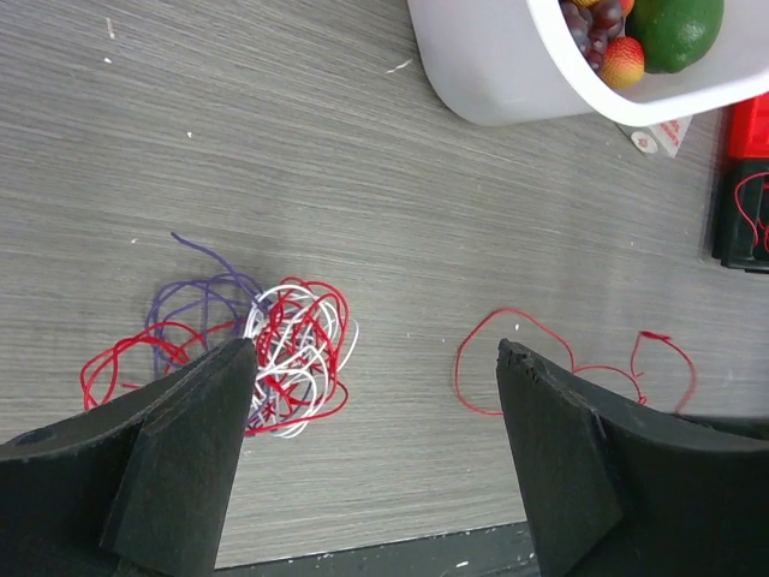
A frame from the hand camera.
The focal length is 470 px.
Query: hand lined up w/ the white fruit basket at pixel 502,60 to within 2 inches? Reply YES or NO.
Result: NO
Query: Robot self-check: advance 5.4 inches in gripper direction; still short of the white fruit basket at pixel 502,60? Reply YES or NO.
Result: YES
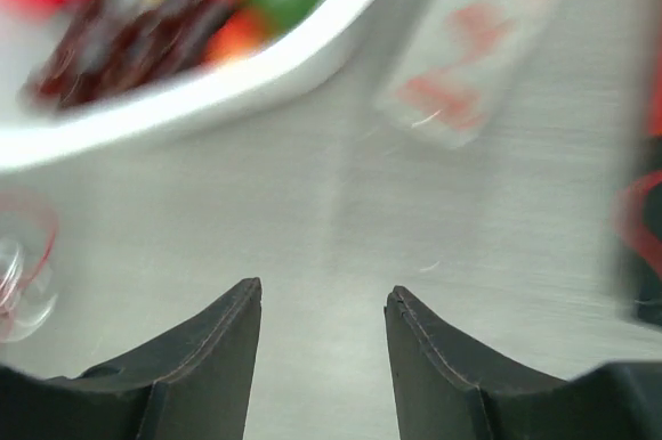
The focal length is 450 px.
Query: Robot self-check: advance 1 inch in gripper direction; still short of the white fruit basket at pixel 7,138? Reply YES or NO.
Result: YES
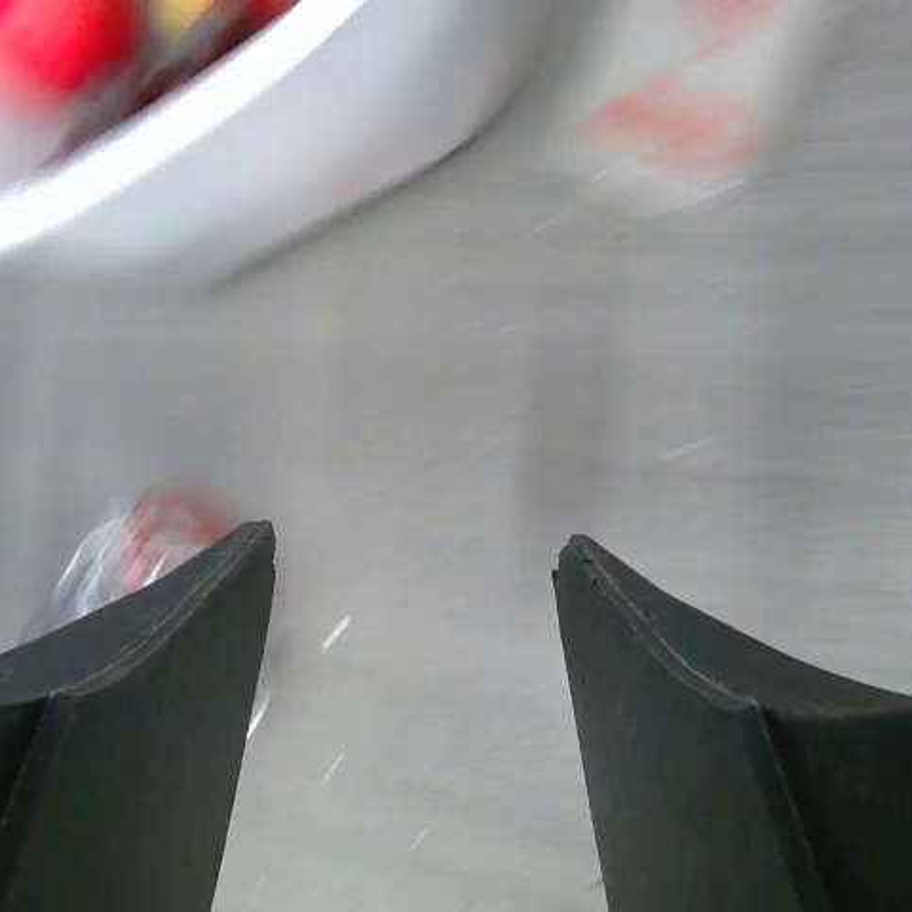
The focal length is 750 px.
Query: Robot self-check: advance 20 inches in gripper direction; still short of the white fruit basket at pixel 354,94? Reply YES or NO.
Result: NO
